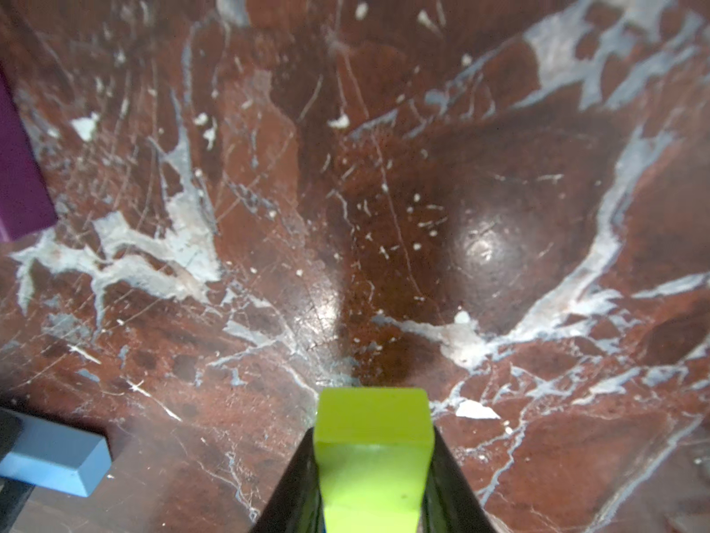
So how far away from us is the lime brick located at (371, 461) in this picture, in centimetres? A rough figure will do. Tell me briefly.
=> Roughly 7 cm.
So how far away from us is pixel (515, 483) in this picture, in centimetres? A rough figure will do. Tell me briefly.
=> Roughly 13 cm.
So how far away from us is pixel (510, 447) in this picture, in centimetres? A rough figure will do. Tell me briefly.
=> Roughly 12 cm.
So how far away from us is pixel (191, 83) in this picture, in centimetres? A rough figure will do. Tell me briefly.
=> Roughly 8 cm.
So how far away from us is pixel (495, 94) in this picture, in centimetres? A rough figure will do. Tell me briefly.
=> Roughly 7 cm.
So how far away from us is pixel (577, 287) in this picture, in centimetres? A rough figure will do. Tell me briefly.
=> Roughly 9 cm.
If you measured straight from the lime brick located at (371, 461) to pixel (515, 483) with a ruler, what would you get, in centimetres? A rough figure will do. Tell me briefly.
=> Roughly 10 cm in a straight line.
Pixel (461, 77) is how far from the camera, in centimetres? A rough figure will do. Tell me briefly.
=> About 7 cm from the camera.
